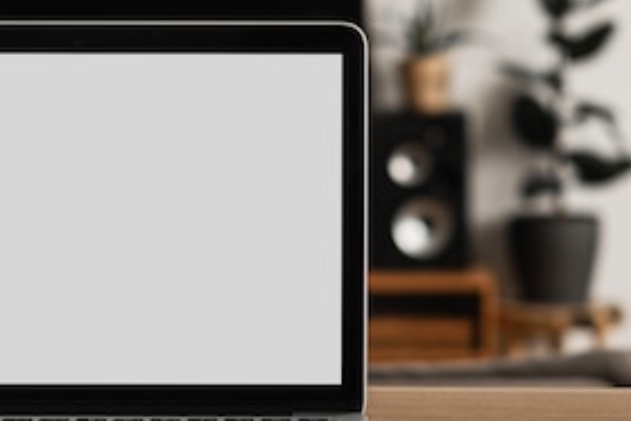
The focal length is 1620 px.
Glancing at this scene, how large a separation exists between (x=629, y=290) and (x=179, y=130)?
12.9 feet

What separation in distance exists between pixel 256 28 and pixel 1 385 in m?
0.26

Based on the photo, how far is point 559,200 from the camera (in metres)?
4.60

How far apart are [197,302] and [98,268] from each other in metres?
0.06

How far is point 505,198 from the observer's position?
4.76 meters

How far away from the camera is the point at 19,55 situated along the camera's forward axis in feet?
3.22

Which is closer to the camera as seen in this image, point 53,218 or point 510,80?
point 53,218

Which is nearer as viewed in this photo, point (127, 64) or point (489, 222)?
point (127, 64)

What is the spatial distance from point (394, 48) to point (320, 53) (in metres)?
3.77

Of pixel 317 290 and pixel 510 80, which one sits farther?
pixel 510 80

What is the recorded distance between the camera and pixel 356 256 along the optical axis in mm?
959

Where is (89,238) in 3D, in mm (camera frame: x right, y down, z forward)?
(-137, 17, 986)

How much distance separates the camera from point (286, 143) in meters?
0.98

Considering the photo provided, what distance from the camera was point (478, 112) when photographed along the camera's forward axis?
4744mm

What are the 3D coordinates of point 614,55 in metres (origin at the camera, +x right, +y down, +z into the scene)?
(0.87, -0.45, 4.70)

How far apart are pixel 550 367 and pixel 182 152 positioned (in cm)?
119

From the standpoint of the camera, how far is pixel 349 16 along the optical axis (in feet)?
14.7

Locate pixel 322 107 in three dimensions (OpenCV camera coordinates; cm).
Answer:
(0, -6, 97)

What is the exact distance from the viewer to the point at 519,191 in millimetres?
4721

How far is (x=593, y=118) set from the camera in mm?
4711

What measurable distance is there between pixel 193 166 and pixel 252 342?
0.38ft
